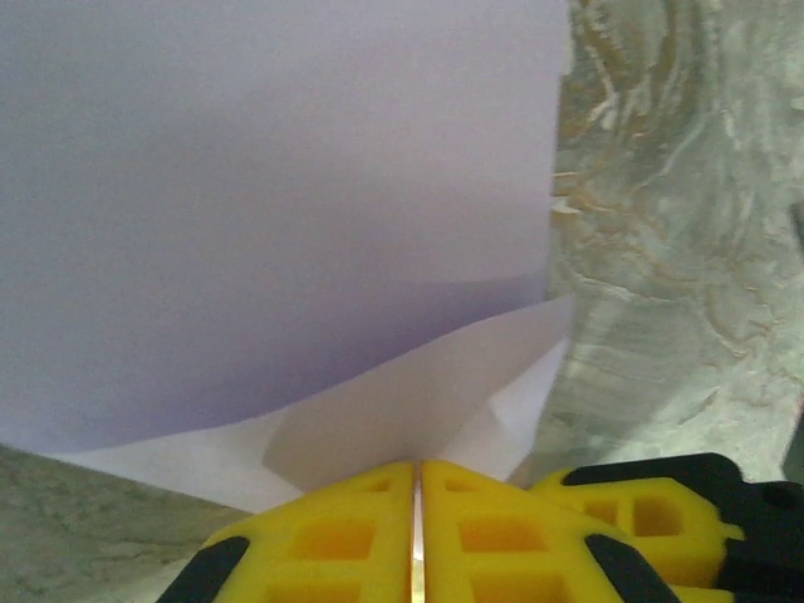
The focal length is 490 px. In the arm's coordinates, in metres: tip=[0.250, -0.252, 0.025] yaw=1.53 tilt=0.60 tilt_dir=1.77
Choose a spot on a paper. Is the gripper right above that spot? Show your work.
Paper: at (266, 195)
Going straight down, the gripper lands at: (391, 464)
Offset right in the picture: about -0.019 m
Offset up in the picture: about 0.054 m
Picture right, in the arm's axes = (cos(yaw), sin(yaw)) = (cos(1.53), sin(1.53)) = (0.041, 0.999)
Picture up, in the arm's axes = (-sin(yaw), cos(yaw)) = (-0.999, 0.041)
Move = offset right * picture right + offset up * picture up = -0.019 * (0.041, 0.999) + 0.054 * (-0.999, 0.041) = (-0.055, -0.017) m
Goal = tip + move = (0.250, -0.252) + (-0.055, -0.017) = (0.195, -0.269) m
Length of the move = sqrt((-0.055)^2 + (-0.017)^2) = 0.058 m
Lined up (within 0.02 m)? 0.058 >= 0.02, so no
